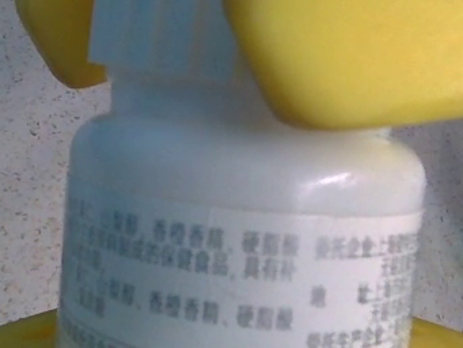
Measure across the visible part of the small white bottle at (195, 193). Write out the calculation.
Real size ≈ 4.1 cm
Edge pixels: (67, 185), (421, 209)
Apparent size = √((421 − 67)² + (209 − 185)²) = 355 px
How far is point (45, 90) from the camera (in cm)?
38.0
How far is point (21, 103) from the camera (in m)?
0.36
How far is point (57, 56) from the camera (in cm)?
7.1
